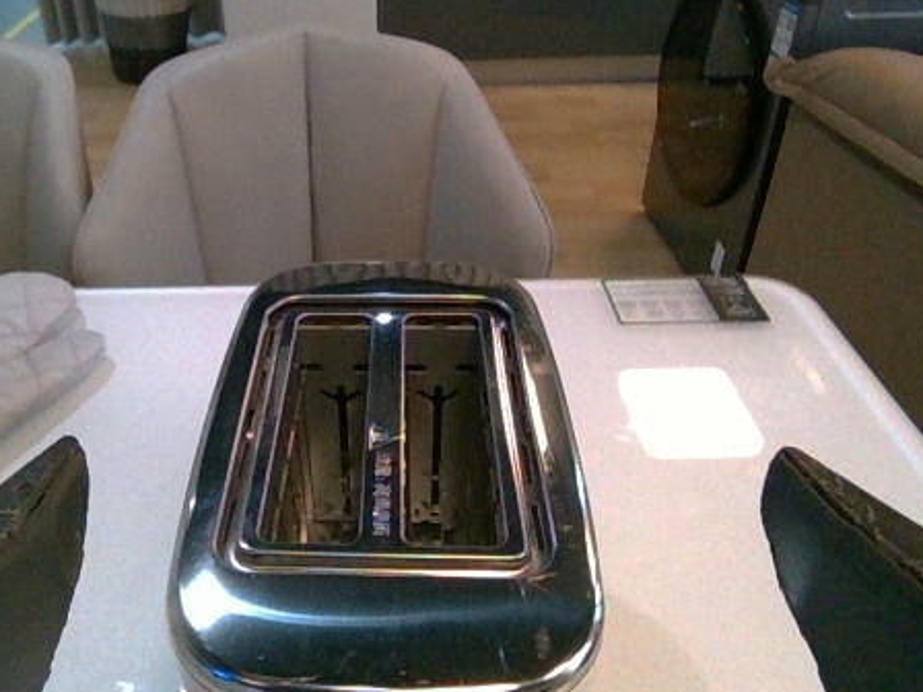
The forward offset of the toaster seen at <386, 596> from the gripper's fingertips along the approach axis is 106 mm.
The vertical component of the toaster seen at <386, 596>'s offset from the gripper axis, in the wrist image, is 152 mm down.
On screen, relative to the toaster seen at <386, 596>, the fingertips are higher.
